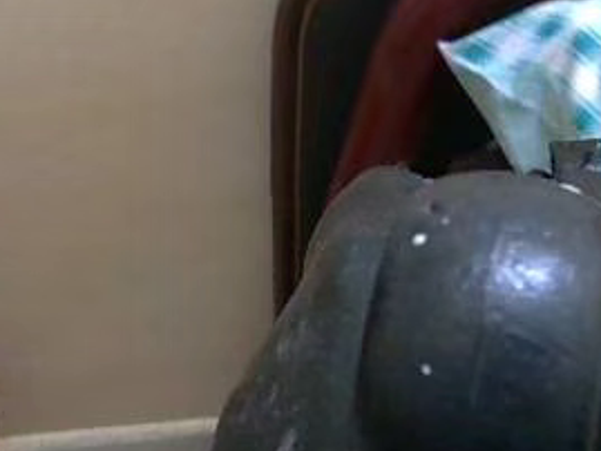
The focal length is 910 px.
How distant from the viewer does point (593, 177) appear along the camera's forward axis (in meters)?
0.083

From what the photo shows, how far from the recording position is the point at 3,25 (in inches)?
22.69

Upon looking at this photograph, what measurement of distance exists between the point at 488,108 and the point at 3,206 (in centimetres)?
37.7

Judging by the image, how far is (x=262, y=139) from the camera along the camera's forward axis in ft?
2.204

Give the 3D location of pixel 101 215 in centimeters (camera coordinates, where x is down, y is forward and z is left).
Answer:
(-0.9, 69.5, 14.4)

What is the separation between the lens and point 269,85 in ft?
2.096

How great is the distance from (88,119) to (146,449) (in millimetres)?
377

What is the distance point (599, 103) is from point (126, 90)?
33.7cm

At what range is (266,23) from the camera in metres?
0.604

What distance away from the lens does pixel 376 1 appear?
1.782 feet

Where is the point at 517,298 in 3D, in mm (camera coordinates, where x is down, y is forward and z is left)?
(5, 58, -14)

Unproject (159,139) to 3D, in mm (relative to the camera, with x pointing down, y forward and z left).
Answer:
(-62, 656, 97)

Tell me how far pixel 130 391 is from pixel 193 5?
392 millimetres

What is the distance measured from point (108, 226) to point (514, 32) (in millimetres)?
369

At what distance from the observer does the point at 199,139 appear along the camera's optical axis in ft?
2.172

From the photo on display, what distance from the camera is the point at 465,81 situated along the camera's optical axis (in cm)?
46.5

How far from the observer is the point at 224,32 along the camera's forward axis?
1.977ft

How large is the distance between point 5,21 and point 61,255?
0.206 m
